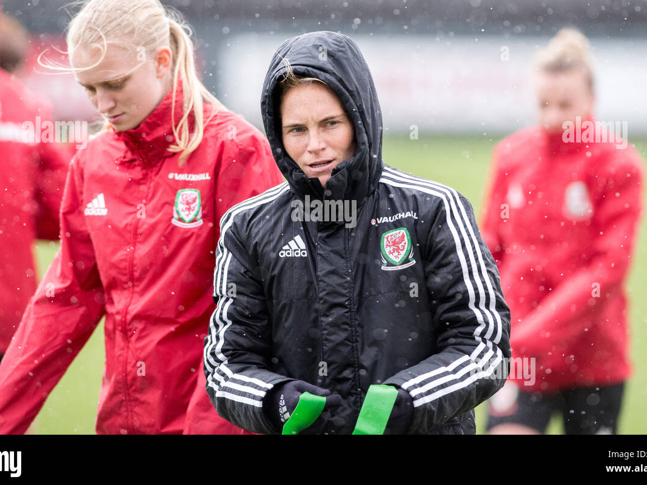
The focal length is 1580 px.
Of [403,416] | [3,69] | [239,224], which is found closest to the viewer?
[403,416]

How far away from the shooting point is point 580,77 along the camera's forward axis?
648 centimetres

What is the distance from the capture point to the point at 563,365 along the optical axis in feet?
20.2

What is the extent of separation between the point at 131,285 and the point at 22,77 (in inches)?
134

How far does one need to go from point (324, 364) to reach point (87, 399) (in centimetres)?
779

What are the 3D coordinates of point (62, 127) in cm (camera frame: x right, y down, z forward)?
(-245, -108, 1481)

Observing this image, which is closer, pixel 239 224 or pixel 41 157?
pixel 239 224

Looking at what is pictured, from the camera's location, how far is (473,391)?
3.27 metres

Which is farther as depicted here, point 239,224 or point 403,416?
point 239,224

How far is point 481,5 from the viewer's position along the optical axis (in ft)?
77.9

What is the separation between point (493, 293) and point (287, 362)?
0.51 metres

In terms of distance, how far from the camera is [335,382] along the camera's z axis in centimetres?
343

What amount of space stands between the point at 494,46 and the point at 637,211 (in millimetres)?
18389

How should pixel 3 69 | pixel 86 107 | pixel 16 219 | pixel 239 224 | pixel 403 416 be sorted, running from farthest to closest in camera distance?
pixel 86 107
pixel 3 69
pixel 16 219
pixel 239 224
pixel 403 416

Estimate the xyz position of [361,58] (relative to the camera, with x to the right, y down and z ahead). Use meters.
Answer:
(0.09, -0.42, 3.62)

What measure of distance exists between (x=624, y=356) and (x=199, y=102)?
8.30ft

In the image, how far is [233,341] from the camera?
139 inches

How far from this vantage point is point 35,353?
14.6 ft

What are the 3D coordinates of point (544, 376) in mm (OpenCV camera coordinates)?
(864, 523, 6196)

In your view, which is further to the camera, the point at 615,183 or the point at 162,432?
the point at 615,183

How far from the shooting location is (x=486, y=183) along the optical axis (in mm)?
23123

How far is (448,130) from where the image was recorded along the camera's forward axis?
85.0 ft

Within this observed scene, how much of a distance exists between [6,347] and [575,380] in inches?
86.2
